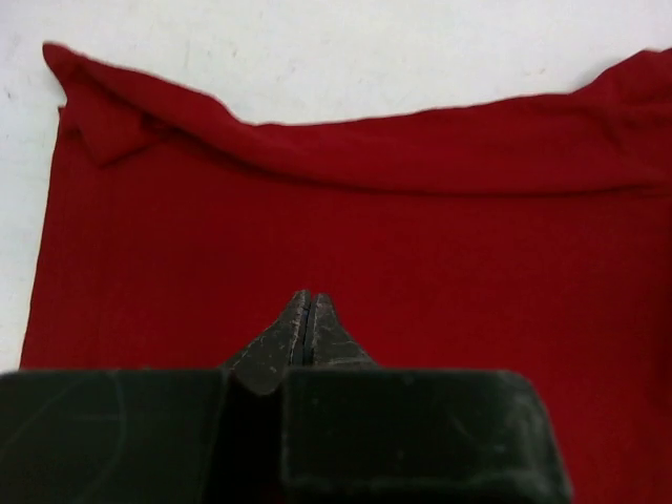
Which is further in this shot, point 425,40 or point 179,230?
point 425,40

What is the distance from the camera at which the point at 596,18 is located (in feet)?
1.244

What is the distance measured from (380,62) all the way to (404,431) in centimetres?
33.3

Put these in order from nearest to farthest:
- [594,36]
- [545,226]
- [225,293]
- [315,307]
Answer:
[315,307] < [225,293] < [545,226] < [594,36]

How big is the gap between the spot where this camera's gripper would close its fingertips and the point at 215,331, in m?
0.121

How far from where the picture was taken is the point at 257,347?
9.3cm

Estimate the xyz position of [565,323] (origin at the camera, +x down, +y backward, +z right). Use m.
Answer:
(0.049, -0.296, 0.172)

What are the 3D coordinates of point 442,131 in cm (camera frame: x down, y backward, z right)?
(-9.4, -31.0, 8.6)

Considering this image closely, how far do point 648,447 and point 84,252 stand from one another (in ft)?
1.306

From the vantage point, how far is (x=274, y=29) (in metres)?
0.307

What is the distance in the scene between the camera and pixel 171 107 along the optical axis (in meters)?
0.248

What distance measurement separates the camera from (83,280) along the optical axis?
24.0 cm

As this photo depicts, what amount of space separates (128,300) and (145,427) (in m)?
0.236

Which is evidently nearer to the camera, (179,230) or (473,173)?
(179,230)

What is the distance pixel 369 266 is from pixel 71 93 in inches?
8.47

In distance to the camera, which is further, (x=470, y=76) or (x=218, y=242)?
(x=470, y=76)

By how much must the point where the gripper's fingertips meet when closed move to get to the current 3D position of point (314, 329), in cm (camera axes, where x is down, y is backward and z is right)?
(0.2, 4.4, 0.2)

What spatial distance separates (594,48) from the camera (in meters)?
0.370

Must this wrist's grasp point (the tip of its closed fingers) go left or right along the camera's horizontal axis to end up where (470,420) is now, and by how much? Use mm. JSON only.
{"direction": "right", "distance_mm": 16}

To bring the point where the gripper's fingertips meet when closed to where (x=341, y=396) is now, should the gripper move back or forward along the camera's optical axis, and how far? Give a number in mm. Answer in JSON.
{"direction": "back", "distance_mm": 117}

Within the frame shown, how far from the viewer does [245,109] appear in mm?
287

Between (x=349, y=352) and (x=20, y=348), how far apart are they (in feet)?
0.741

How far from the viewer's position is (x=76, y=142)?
0.256m

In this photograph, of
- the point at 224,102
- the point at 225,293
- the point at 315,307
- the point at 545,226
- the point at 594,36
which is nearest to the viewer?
the point at 315,307

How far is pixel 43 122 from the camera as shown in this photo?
0.258m

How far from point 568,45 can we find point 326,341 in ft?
1.319

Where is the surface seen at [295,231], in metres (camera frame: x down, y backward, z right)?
(-0.016, -0.272, -0.021)
